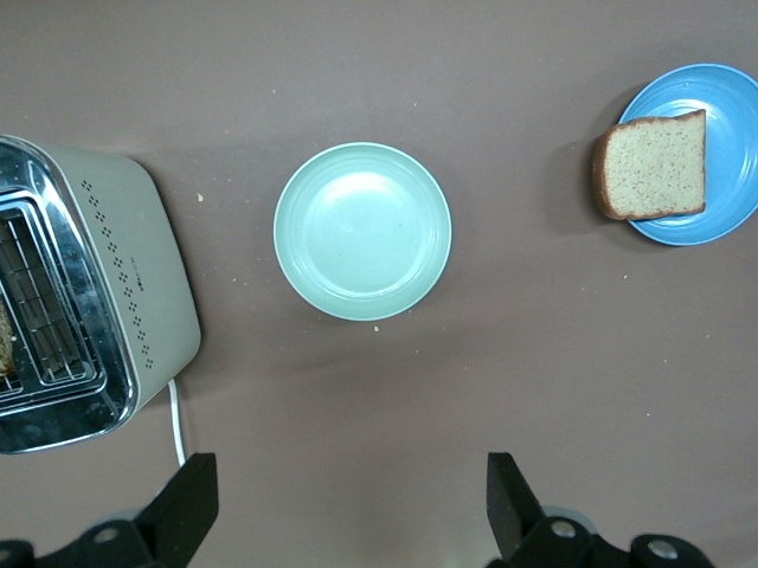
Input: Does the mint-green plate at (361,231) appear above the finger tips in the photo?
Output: Yep
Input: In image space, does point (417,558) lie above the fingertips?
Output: Nope
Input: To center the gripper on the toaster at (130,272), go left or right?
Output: Left
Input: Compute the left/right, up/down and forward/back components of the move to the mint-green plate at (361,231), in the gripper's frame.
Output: 1.4 cm left / 9.6 cm up / 37.6 cm forward
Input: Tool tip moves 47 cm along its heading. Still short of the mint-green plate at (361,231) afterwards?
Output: Nope
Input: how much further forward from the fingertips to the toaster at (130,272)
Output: 24.2 cm
